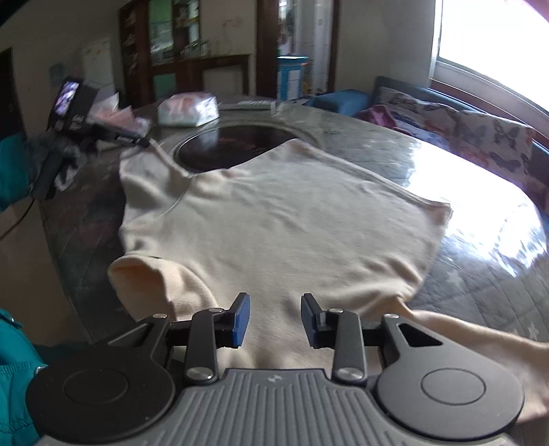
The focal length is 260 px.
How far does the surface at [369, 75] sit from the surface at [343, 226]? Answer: about 200.3 centimeters
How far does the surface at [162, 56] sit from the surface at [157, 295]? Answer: about 533.7 centimeters
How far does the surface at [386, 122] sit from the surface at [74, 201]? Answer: about 160.2 centimeters
